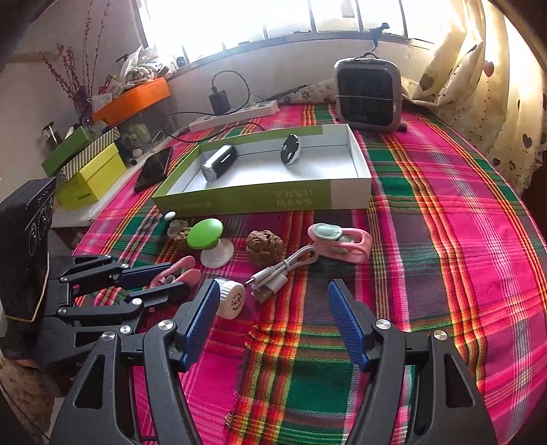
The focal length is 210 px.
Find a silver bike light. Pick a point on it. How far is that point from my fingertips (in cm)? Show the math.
Where the fingertips would meet: at (273, 287), depth ≈ 12.9 cm
Silver bike light: at (219, 167), depth ≈ 27.7 cm
Ahead = object depth - fingertip depth = 27.7 - 12.9 = 14.8 cm
Right of the fingertips ≈ -7.4 cm
Down from the fingertips ≈ -12.3 cm
Total distance = sqrt(ahead^2 + right^2 + down^2) = sqrt(14.8^2 + (-7.4)^2 + (-12.3)^2) = 20.6 cm
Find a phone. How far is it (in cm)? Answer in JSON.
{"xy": [154, 168], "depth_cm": 37.3}
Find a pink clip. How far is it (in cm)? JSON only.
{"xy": [339, 241], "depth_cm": 14.7}
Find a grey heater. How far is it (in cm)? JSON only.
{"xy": [367, 98], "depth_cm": 26.6}
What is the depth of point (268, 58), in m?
0.463
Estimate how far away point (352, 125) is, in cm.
31.9
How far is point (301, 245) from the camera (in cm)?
17.7
